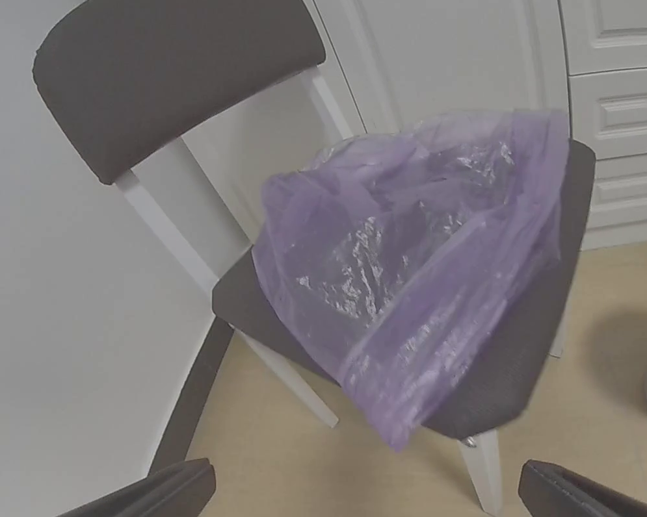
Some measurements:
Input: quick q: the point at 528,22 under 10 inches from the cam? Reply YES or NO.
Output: NO
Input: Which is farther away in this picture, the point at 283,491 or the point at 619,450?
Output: point at 283,491
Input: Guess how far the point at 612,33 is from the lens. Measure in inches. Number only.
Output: 16
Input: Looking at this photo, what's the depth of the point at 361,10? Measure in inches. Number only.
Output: 20
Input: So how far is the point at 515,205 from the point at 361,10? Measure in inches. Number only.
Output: 20
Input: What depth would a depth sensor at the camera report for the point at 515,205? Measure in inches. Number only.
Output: 8
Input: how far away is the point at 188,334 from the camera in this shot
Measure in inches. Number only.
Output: 36
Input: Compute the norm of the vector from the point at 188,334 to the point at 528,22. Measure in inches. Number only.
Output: 41
